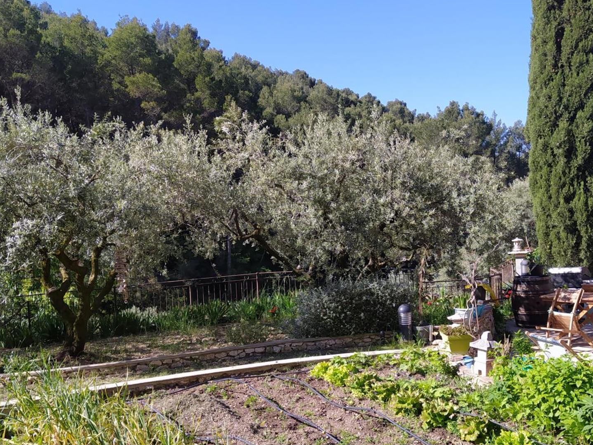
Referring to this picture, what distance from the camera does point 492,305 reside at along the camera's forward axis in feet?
24.5

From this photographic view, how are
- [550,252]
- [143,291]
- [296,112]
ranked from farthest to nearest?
[296,112] > [550,252] > [143,291]

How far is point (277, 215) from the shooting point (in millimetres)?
9071

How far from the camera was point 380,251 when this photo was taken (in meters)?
8.95

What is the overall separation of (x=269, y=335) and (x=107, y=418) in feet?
17.4

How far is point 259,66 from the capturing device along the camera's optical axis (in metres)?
37.1

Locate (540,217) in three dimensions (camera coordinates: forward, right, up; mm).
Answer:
(13477, 6628, 134)

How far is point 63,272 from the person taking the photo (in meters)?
7.86

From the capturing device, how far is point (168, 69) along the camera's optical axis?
2437 centimetres

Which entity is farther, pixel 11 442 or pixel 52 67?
pixel 52 67

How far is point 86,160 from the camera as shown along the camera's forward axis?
23.1 feet

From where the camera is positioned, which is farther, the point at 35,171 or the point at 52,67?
the point at 52,67

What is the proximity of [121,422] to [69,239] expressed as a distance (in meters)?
3.95

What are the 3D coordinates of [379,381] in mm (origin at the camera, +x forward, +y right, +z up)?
(4622, 792, -1516)

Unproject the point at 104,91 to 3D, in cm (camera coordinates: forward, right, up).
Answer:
(2261, -854, 580)

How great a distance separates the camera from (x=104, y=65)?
23863mm

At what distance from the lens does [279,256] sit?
9.99 meters

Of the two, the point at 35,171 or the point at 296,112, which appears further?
the point at 296,112

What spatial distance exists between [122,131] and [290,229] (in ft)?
20.8

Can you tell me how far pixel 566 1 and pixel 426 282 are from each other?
869cm

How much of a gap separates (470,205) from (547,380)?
5.70m

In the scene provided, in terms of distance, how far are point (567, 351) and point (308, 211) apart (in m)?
4.39

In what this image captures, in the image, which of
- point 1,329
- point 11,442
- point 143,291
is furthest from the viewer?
point 143,291
